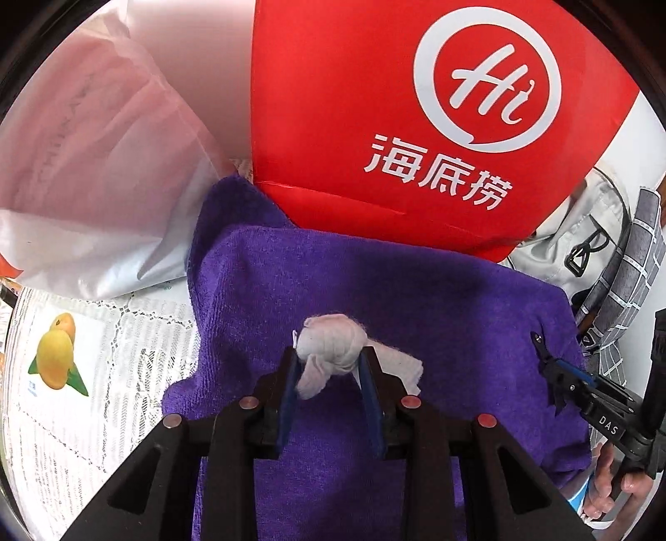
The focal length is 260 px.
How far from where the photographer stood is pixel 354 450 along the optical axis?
13.0cm

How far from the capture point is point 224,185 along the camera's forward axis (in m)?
0.140

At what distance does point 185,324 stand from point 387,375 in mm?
131

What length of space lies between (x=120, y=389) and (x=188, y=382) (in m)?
0.073

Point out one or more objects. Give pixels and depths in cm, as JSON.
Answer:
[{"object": "red bag", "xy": [375, 104], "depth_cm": 9.6}, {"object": "white cloth wad", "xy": [333, 350], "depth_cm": 11.6}, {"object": "purple towel", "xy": [416, 291], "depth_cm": 17.3}]

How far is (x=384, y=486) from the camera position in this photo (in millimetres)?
121

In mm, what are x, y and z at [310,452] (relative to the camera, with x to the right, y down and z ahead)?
(-10, 92, 123)

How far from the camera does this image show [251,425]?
0.227ft

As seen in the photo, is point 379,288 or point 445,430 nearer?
point 445,430

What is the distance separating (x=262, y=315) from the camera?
0.139 metres

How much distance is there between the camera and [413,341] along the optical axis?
16.7 centimetres

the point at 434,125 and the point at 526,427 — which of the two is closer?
the point at 434,125

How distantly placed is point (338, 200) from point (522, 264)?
225 mm

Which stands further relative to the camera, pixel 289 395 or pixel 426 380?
pixel 426 380

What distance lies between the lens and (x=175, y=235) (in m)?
0.132

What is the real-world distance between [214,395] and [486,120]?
19.2 centimetres

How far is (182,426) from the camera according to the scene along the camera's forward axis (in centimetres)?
6.2

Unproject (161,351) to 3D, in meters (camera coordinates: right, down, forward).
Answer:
(-0.109, 0.040, 0.138)
